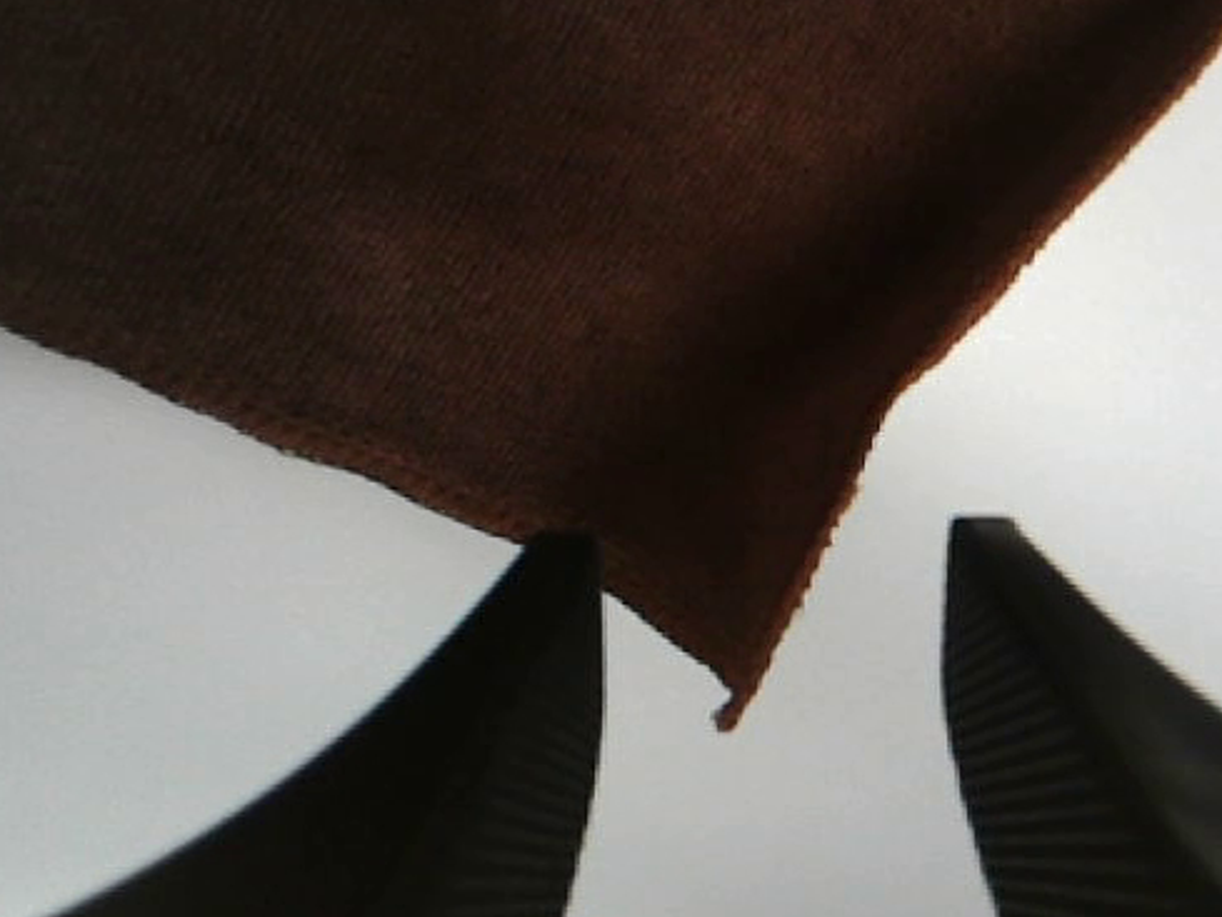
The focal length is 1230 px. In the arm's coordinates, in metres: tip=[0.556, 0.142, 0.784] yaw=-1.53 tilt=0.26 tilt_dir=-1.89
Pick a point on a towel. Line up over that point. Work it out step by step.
Towel: at (516, 121)
Spot straight below the gripper: (661, 362)
Gap right in the image ~ -0.017 m
Gap up in the image ~ 0.034 m
Image right, in the arm's axes = (cos(yaw), sin(yaw)) = (cos(-1.53), sin(-1.53)) = (0.041, -0.999)
Image up, in the arm's axes = (-sin(yaw), cos(yaw)) = (0.999, 0.041)
Move = gap right * image right + gap up * image up = -0.017 * (0.041, -0.999) + 0.034 * (0.999, 0.041) = (0.033, 0.018) m
New position = tip + move = (0.556, 0.142) + (0.033, 0.018) = (0.589, 0.160) m
Length of the move = sqrt(0.033**2 + 0.018**2) = 0.038 m
Lined up before the move (within 0.02 m)? 0.038 >= 0.02, so no
